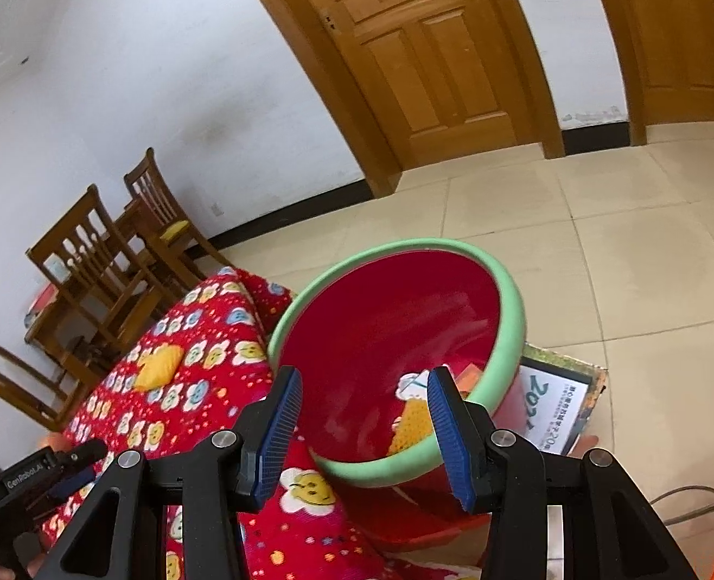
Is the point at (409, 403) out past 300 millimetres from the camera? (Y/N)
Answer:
Y
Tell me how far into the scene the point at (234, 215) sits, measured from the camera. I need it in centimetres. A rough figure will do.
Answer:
About 212 centimetres
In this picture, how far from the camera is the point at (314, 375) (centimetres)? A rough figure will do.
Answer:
About 37 centimetres
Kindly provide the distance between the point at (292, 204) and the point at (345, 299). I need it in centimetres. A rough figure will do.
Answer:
About 165 centimetres
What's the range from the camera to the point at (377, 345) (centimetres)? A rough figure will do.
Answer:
About 43 centimetres
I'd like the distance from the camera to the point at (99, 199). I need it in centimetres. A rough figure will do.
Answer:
About 102 centimetres
